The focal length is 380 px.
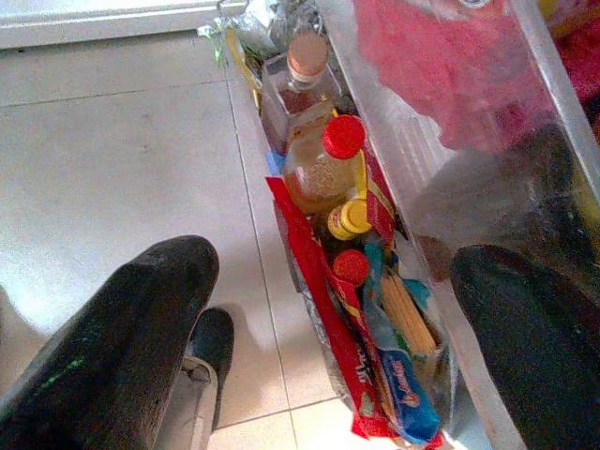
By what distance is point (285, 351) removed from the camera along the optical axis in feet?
2.104

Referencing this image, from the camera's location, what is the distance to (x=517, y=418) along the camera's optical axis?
3.05 inches

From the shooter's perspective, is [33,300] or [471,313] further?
[33,300]

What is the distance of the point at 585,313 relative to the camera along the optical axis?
6.5 cm

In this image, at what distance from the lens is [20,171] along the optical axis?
2.024 feet

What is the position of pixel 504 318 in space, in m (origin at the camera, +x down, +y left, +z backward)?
(0.020, -0.043, -0.078)

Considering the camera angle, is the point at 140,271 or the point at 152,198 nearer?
the point at 140,271

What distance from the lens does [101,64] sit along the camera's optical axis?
656 mm

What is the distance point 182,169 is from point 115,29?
25.6 cm

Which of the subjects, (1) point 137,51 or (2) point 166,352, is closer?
(2) point 166,352

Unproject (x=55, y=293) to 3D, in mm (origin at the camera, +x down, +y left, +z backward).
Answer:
(117, 391, -601)

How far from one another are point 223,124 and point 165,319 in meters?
0.642

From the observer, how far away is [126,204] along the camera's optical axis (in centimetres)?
63.4

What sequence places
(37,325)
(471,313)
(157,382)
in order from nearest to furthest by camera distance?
(157,382), (471,313), (37,325)

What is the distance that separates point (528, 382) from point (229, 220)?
0.606 metres

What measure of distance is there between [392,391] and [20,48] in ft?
2.535

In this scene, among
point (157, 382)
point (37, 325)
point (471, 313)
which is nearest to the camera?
point (157, 382)

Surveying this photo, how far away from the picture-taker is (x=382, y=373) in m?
0.333

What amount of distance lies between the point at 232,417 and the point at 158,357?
2.056 ft

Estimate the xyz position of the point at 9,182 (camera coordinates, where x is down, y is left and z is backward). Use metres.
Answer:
(-0.063, 0.474, -0.613)

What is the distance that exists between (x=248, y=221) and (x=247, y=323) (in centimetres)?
17.4

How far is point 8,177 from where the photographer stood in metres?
0.613

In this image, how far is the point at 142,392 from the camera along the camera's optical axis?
6.6 centimetres
